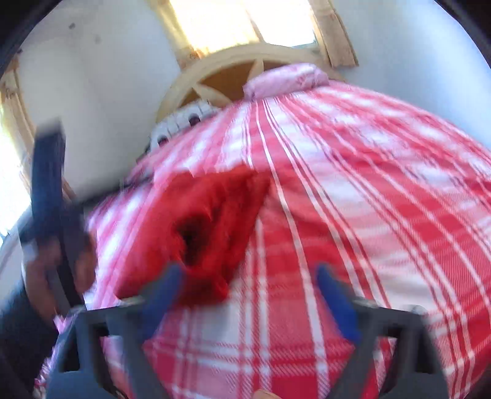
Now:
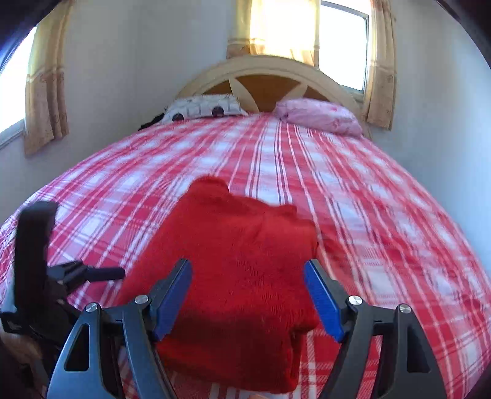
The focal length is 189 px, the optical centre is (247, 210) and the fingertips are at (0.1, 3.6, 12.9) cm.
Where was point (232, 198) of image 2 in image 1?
[193, 180]
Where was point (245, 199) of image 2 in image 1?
[204, 176]
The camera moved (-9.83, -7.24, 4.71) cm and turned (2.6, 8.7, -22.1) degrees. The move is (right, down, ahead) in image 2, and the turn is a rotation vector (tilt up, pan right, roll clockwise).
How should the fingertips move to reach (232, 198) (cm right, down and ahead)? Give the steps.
Match in image 1: (193, 180)
Lens distortion: small
Corrected for the turn = (193, 180) rotated by (-2.6, -8.7, 22.1) degrees = (176, 163)
Parallax in x = 176 - 232 = -56 px
Pixels from centre = 176 - 247 = -71 px
Depth = (focal length × move right - pixels from centre × move ahead) / parallax = (189 × (-9.83) - (-71) × 4.71) / (-56) = (-1857.87 - (-334.41)) / (-56) = -1523.46 / (-56) = 27.2 cm
Right of the camera = (x - centre x) × depth / focal length = (232 - 247) × 27.2 / 189 = -2.2 cm
Down from the camera = (y - centre y) × depth / focal length = (198 - 210) × 27.2 / 189 = -1.7 cm
From the fingertips = (right, down, depth) - fingertips = (-2.2, -1.7, 27.2) - (0.1, 3.6, 12.9) = (-2.3, -5.3, 14.3) cm
Would closing now pinch that exact spot? no
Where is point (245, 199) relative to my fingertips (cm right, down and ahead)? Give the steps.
Match in image 1: (204, 176)
Lens distortion: small
Corrected for the turn = (204, 176) rotated by (-2.6, -8.7, 22.1) degrees = (189, 164)
Parallax in x = 189 - 245 = -56 px
Pixels from centre = 189 - 247 = -58 px
Depth = (focal length × move right - pixels from centre × move ahead) / parallax = (189 × (-9.83) - (-58) × 4.71) / (-56) = (-1857.87 - (-273.18)) / (-56) = -1584.69 / (-56) = 28.3 cm
Right of the camera ≈ -0.4 cm
Down from the camera ≈ -1.8 cm
From the fingertips = (right, down, depth) - fingertips = (-0.4, -1.8, 28.3) - (0.1, 3.6, 12.9) = (-0.5, -5.4, 15.4) cm
Would closing now pinch that exact spot? no
